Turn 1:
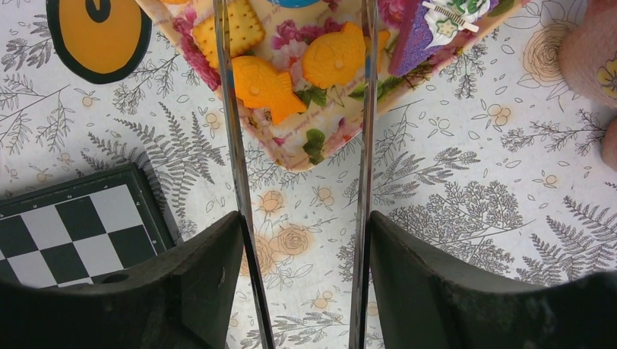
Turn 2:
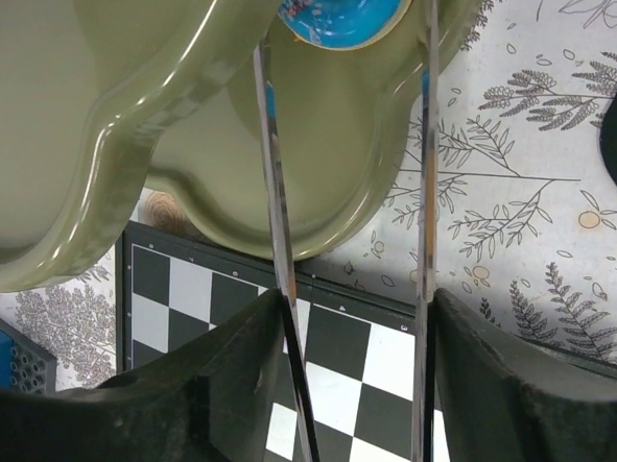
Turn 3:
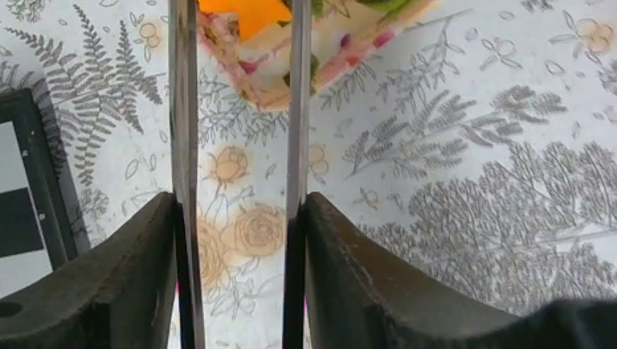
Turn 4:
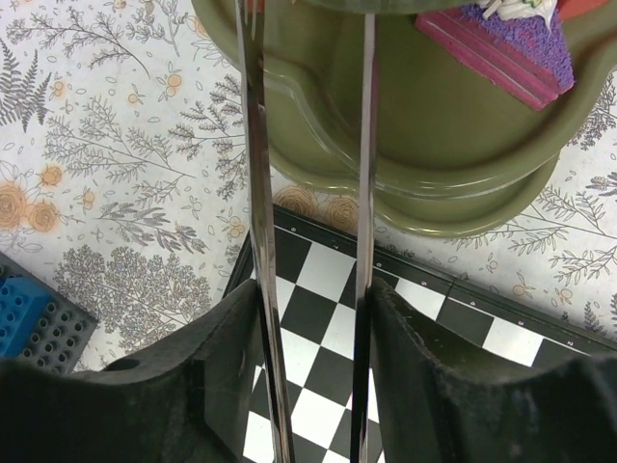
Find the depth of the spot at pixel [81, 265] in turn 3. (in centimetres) That's 9.3 cm.
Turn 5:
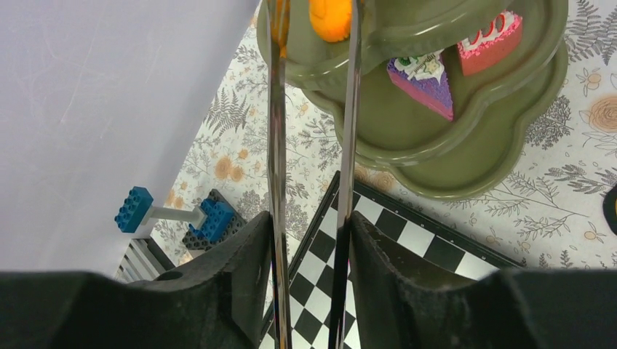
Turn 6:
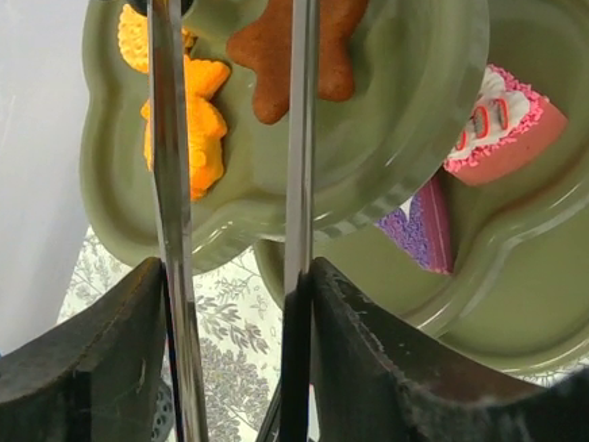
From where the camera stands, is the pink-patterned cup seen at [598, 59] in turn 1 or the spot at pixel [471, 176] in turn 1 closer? The pink-patterned cup seen at [598, 59] in turn 1 is the nearer one.
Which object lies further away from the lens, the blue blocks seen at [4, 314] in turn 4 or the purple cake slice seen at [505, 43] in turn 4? the blue blocks
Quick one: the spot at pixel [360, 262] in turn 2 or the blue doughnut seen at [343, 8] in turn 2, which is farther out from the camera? The spot at pixel [360, 262] in turn 2, I'd say.
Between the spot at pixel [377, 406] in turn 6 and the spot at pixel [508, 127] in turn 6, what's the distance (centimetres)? They're about 19.5 cm apart.
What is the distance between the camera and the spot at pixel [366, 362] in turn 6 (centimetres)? That's 8.3 cm.
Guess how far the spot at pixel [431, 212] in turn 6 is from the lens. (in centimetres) It's roughly 26.1 cm from the lens.
